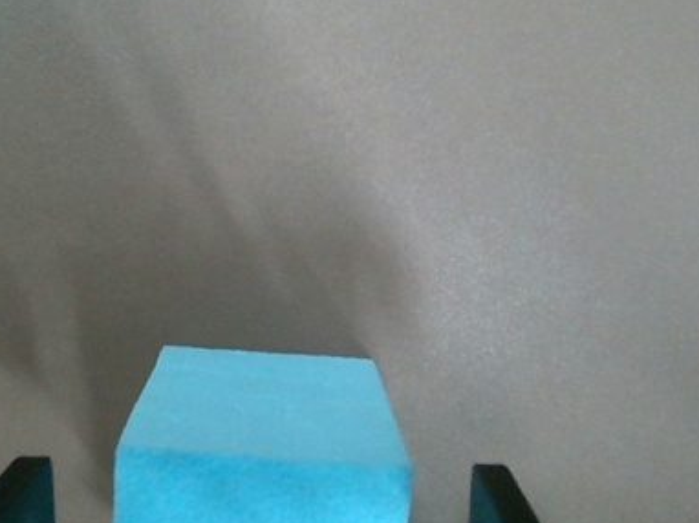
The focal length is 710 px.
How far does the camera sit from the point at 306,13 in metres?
0.179

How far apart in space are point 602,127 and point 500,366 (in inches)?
2.82

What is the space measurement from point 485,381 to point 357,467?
0.082m

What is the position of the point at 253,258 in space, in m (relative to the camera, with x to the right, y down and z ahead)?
(-0.026, -0.001, 0.191)

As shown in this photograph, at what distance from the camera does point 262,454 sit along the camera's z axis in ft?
0.429

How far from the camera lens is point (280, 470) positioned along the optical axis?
0.131 metres

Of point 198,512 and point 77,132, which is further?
point 77,132

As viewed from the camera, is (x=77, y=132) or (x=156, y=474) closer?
(x=156, y=474)

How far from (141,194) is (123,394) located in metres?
0.056

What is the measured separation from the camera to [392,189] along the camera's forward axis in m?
0.191

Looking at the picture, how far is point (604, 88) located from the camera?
0.192 metres

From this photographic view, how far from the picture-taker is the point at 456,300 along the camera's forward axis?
0.199 metres

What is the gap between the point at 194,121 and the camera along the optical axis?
0.597 ft

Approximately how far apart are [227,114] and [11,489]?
0.333ft

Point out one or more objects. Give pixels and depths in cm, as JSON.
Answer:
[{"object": "light blue block", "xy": [260, 518], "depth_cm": 13.2}]

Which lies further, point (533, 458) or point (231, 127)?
point (533, 458)

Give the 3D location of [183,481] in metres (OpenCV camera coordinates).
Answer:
(-0.030, 0.040, 0.129)

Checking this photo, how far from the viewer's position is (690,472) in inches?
8.59
